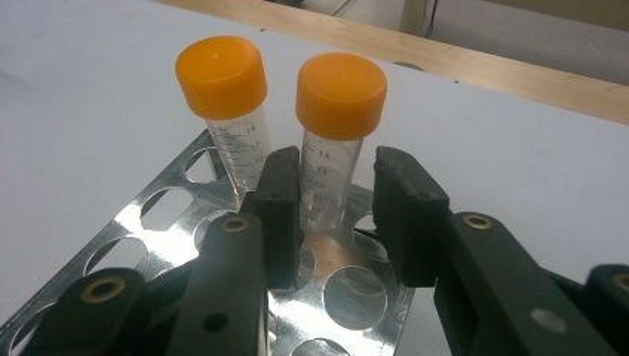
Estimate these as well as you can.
Q: Suppose the orange-capped tube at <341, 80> is moved to where the orange cap at <218, 70> now sits. Which way does it go in the image, left or right?
A: left
Q: After rotating the photo 90 degrees clockwise, is the orange cap at <218, 70> lower or higher than the orange-capped tube?
A: higher
